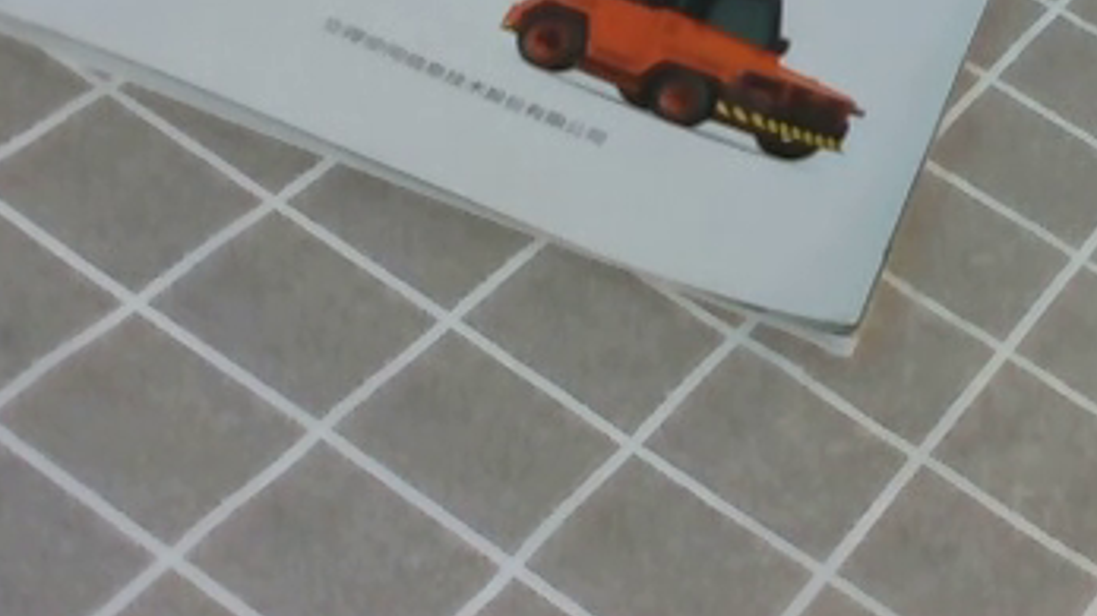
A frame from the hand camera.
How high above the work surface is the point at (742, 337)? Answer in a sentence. Measured up from the work surface, the point at (742, 337) is at 0 millimeters.
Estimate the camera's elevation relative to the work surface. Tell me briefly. The lens's height over the work surface is 320 millimeters.
